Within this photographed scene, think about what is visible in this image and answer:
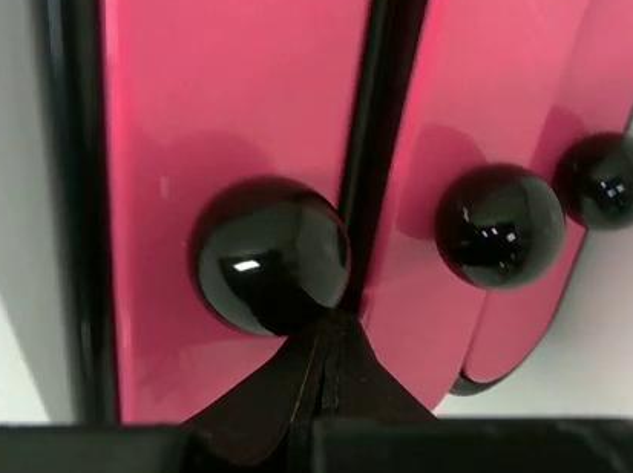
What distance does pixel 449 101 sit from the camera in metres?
0.13

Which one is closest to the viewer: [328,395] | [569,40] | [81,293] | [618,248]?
[328,395]

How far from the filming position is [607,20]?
159 mm

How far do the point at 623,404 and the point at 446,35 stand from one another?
17.1cm

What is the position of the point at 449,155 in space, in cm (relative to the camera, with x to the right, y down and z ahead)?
(3.0, -1.8, 13.3)

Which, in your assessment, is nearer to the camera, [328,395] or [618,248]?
[328,395]

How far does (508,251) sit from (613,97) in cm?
8.4

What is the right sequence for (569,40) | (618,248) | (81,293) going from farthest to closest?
(618,248) > (569,40) > (81,293)

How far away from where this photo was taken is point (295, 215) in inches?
4.26

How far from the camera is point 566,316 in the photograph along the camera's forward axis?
0.23 m

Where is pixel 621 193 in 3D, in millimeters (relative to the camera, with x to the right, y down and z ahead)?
(84, -12, 160)

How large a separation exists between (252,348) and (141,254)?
3.7cm

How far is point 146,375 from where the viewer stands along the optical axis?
0.12 m

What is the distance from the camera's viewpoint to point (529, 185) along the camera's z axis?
128 mm

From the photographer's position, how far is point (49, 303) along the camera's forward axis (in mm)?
127

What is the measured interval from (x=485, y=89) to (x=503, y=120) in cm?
1.2

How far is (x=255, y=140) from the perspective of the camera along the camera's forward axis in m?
0.11

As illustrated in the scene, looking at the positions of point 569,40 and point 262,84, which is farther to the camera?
point 569,40

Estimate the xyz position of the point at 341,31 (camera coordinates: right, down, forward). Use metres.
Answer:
(0.005, -0.038, 0.111)

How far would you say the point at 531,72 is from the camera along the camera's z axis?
13.7cm

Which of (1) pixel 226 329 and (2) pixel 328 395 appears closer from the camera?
(2) pixel 328 395

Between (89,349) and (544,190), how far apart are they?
0.10 metres

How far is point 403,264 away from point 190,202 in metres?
0.06
